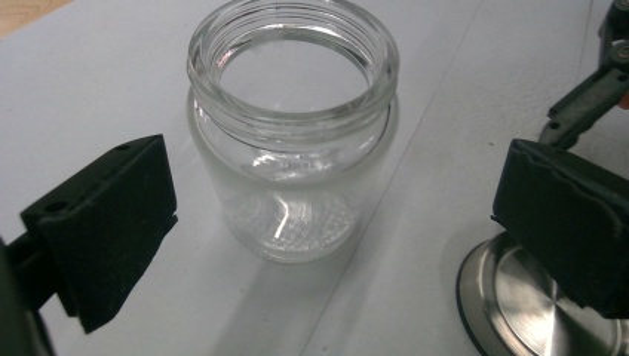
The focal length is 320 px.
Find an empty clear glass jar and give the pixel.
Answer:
(291,140)

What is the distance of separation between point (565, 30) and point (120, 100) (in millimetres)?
372

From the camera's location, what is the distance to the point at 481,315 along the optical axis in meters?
0.142

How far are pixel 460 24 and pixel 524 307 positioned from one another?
241 millimetres

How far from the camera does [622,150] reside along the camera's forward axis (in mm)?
218

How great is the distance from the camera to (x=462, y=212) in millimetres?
185

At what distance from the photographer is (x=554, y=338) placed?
0.136 meters

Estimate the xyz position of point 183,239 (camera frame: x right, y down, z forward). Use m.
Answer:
(-0.069, 0.032, 0.168)

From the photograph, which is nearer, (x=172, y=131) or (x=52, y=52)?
(x=172, y=131)

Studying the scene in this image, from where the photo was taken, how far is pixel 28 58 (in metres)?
0.228

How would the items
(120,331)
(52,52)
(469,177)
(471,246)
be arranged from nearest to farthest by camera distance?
(120,331) < (471,246) < (469,177) < (52,52)

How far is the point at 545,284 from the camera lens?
0.148 m

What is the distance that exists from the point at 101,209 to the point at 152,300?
11.0cm

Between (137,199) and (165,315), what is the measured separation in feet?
0.334

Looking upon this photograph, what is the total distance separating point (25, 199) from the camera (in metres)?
0.175

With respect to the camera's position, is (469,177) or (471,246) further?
(469,177)

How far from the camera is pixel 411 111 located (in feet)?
0.733

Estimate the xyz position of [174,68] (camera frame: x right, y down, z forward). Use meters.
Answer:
(-0.101, -0.079, 0.232)
